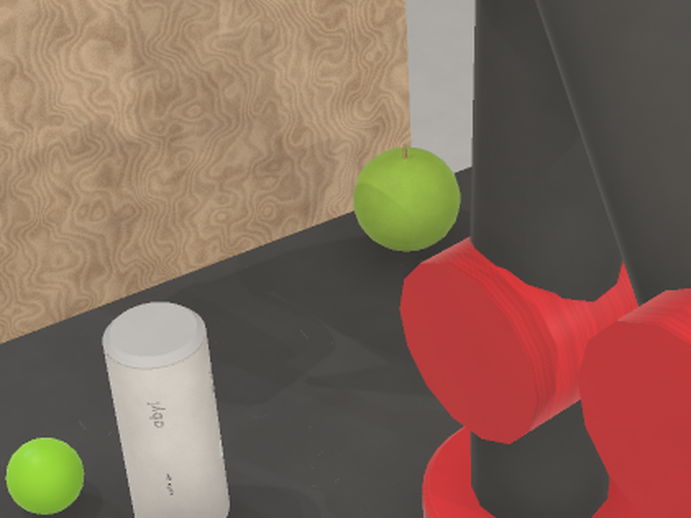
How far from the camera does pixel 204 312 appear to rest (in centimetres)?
109.4

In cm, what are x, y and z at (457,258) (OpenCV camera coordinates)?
(5.2, 0.0, 78.8)

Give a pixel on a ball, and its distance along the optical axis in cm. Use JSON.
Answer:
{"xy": [45, 476], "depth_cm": 92.4}

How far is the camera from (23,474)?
926 mm

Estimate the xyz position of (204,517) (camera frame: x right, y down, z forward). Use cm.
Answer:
(-7.7, 14.1, 91.5)

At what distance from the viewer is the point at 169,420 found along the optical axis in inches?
34.17

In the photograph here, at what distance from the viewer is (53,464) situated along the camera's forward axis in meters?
0.927

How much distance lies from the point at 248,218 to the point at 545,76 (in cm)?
82.5

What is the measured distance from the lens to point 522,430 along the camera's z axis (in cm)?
79.1

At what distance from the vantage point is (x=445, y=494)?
2.938 ft

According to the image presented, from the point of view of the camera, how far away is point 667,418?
0.602 meters

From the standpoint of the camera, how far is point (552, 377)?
774mm

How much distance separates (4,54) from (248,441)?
1.507 ft
